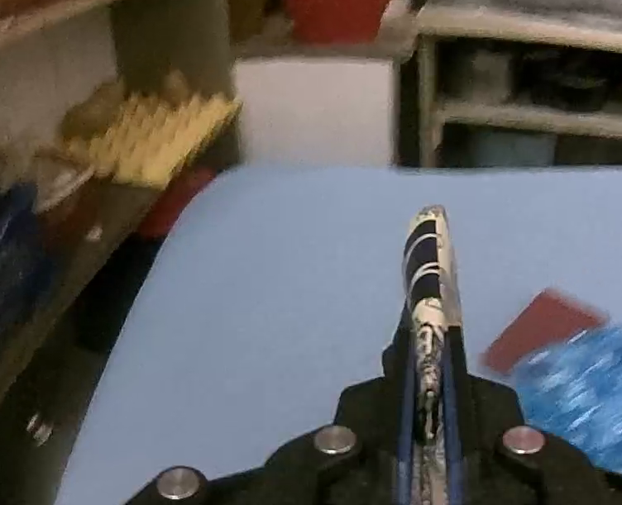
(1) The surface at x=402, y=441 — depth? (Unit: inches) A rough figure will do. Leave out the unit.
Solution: 3
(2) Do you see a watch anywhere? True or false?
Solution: false
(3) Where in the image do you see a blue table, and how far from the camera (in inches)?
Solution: x=275, y=286, 16 inches
